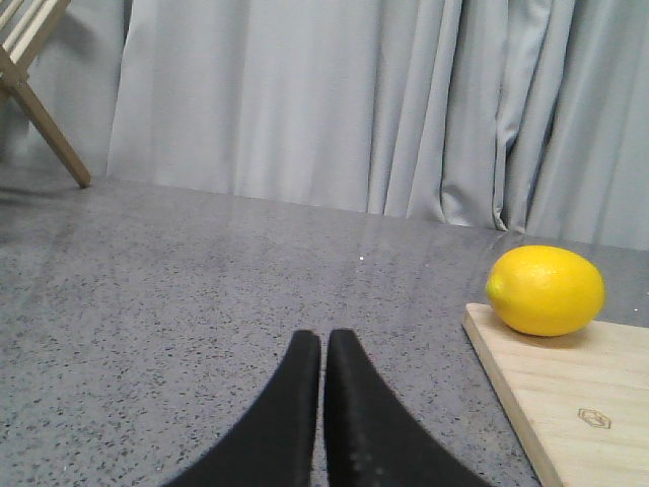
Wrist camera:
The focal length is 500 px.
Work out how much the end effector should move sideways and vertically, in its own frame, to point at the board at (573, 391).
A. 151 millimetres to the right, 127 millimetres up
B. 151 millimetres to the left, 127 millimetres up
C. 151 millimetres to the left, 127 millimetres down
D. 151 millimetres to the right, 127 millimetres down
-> D
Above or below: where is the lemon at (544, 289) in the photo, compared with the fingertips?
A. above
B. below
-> A
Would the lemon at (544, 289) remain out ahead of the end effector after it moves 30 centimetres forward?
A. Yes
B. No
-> B
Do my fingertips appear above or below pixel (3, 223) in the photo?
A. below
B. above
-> A
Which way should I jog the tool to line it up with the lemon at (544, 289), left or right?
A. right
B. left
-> A
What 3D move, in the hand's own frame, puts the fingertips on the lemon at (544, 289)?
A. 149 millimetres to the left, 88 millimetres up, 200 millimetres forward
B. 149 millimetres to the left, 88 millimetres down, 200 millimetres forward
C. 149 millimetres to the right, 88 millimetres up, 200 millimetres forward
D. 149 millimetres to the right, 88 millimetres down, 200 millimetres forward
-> D
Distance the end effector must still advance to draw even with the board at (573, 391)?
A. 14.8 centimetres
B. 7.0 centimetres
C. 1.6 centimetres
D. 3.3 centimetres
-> A
